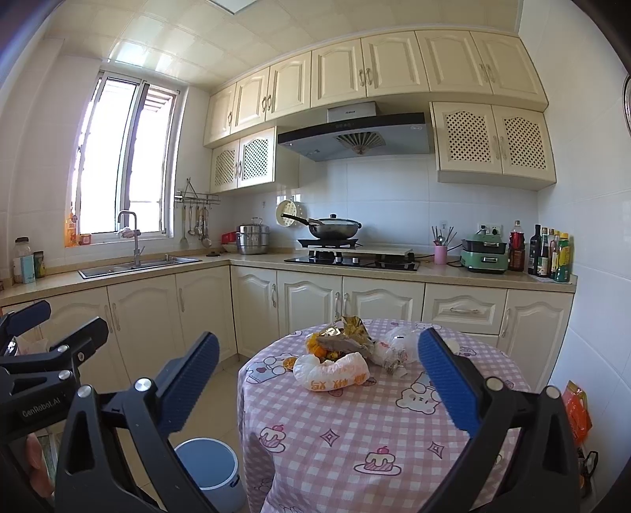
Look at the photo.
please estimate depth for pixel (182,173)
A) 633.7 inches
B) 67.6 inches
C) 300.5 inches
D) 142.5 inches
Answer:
B)
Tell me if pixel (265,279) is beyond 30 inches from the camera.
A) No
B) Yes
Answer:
B)
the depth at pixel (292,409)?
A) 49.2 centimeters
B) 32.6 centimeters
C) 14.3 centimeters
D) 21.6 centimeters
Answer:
B)
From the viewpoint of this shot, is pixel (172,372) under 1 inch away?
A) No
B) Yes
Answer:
A)
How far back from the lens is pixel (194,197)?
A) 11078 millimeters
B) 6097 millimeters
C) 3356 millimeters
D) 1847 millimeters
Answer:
D)
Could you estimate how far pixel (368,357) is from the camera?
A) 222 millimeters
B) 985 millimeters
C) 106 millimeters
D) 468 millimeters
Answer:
D)
